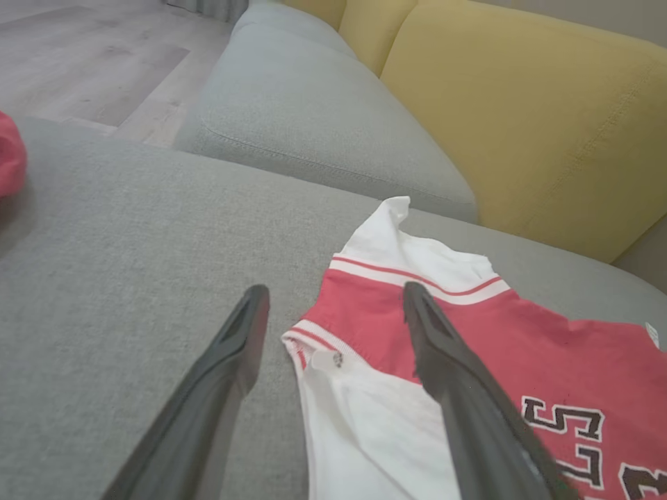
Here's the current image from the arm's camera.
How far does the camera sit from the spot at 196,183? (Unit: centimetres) Depth: 30.4cm.
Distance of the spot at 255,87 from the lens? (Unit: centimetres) 63.4cm.
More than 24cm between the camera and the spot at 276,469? no
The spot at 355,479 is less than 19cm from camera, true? yes
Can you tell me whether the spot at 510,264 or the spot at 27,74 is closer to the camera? The spot at 510,264 is closest.
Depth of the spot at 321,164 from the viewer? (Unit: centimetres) 54.4cm.
